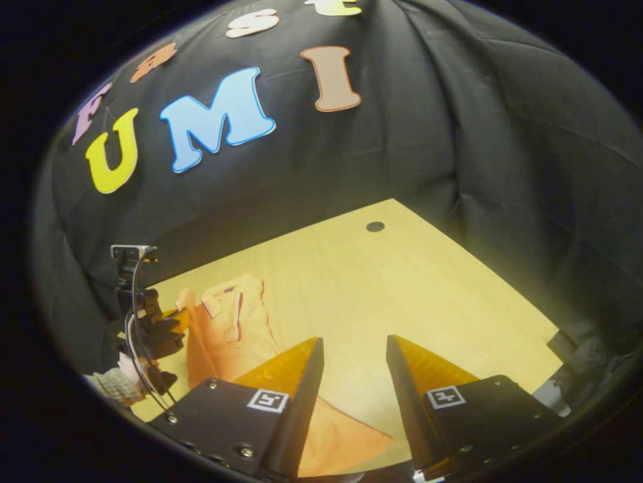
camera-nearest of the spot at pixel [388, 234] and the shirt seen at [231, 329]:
the shirt seen at [231, 329]
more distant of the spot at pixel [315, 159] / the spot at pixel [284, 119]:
the spot at pixel [315, 159]
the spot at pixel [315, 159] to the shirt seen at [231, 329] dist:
578 mm
